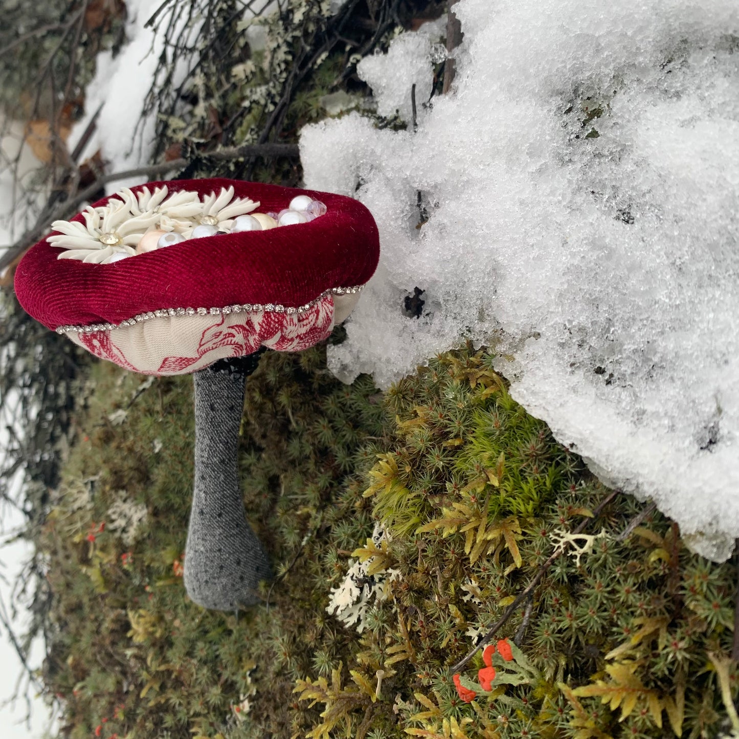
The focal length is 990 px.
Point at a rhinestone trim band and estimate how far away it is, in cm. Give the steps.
Pixel: (207, 311)
Endpoints: (56, 331), (360, 291)
Size in the image = √((360 - 56)² + (331 - 291)²) = 307 px
Real size ≈ 8.3 cm
Distance from the camera = focal length · real size / size in the image = 990 · 8.3 / 307 = 26.8 cm
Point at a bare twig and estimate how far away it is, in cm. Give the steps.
Pixel: (531, 584)
Endpoints: (454, 672), (616, 490)
Size in the image = √((616 - 454)² + (672 - 490)²) = 244 px
Real size ≈ 6.7 cm
Distance from the camera = focal length · real size / size in the image = 990 · 6.7 / 244 = 27.2 cm
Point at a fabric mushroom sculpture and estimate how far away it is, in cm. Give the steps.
Pixel: (204, 318)
Endpoints: (196, 182), (225, 607)
Size in the image = √((225 - 196)² + (607 - 182)²) = 426 px
Real size ≈ 12.3 cm
Distance from the camera = focal length · real size / size in the image = 990 · 12.3 / 426 = 28.6 cm
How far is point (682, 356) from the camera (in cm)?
26.6
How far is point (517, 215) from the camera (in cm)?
30.1
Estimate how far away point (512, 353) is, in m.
0.30
